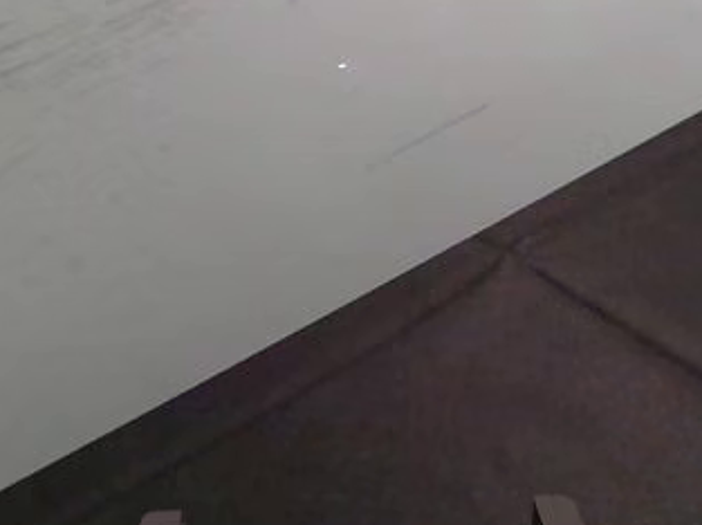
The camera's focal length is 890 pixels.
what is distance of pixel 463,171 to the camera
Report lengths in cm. From the viewpoint of this photo, pixel 463,171 is 74.1 cm away.
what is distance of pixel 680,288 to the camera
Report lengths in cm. From the viewpoint of this photo, pixel 680,288 is 45.2 cm away.
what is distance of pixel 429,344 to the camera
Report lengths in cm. From the viewpoint of this photo, pixel 429,344 is 50.8 cm away.
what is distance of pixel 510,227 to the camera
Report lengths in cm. From the viewpoint of this photo, pixel 510,227 is 58.1 cm away.
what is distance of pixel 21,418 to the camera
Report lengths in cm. From the viewpoint of this photo, pixel 21,418 is 69.5 cm away.
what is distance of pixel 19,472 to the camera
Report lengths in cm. From the viewpoint of this photo, pixel 19,472 is 70.7 cm away.
